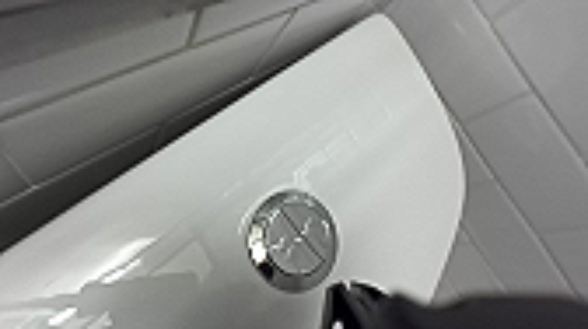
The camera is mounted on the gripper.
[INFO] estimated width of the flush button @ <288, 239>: 5.9 cm
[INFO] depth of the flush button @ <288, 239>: 19.8 cm
